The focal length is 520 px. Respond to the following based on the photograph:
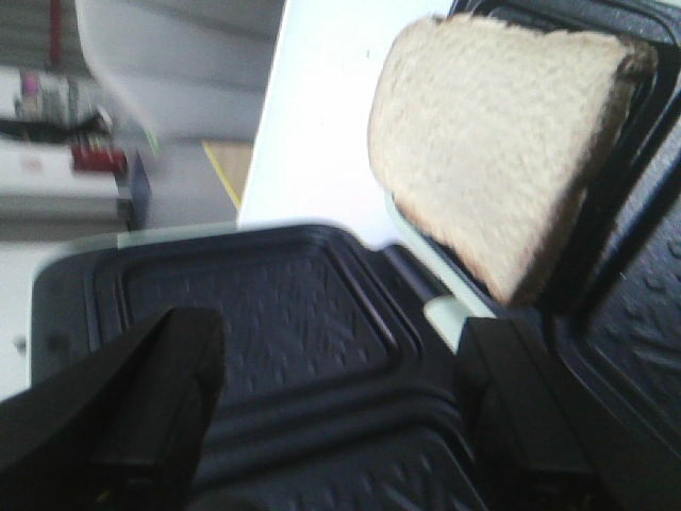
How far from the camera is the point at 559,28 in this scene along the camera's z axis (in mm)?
213

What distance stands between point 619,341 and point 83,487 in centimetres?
18.2

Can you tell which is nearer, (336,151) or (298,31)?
(336,151)

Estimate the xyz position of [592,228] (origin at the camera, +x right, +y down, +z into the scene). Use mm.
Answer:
(95, -1, 200)

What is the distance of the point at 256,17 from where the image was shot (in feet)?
3.602

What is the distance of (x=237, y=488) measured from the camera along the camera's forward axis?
0.178m

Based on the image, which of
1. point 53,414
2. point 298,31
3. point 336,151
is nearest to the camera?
point 53,414

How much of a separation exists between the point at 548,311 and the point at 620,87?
89 mm

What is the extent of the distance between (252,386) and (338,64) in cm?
34.3

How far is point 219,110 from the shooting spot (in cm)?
112.1

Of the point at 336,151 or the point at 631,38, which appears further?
the point at 336,151

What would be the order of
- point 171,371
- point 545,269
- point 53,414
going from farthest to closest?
point 545,269
point 171,371
point 53,414

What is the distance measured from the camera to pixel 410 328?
24.6cm

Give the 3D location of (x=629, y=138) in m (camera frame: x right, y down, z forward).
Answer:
(0.102, -0.033, 0.187)

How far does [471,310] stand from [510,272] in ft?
0.214

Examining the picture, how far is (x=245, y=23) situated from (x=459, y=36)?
3.338ft

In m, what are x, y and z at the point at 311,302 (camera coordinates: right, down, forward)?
(-0.015, 0.035, 0.255)

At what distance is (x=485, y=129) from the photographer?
0.171 metres

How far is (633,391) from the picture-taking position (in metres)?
0.187

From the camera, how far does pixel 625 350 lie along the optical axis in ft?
0.626

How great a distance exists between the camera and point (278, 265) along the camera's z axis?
271mm

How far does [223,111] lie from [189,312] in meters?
1.073

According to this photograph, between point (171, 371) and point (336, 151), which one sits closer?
point (171, 371)
